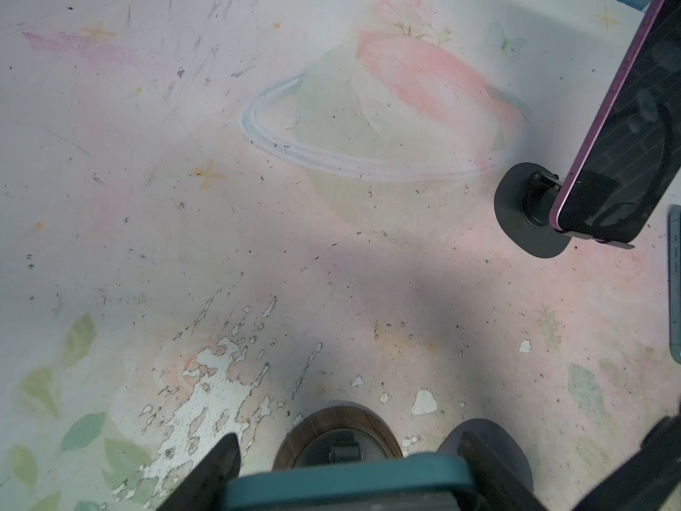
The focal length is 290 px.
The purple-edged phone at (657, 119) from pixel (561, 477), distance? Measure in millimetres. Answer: 245 millimetres.
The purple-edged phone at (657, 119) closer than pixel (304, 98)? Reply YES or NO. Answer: YES.
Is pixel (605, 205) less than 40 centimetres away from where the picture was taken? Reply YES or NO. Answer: YES.
